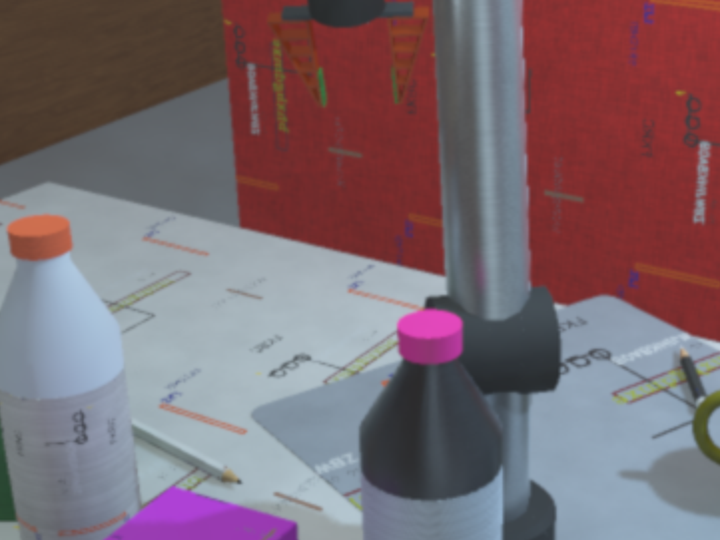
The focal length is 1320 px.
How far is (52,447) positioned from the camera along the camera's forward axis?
70.7 cm

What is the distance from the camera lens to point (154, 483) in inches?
33.18

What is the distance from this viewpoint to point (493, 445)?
2.023 feet

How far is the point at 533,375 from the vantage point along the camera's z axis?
0.680m

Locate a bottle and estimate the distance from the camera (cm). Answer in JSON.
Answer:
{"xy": [60, 403], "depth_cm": 69.7}

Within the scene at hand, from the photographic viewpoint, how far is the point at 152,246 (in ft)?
3.945

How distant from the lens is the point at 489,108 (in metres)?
0.652

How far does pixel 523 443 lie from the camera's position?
0.709 metres

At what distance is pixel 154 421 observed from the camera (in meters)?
0.914
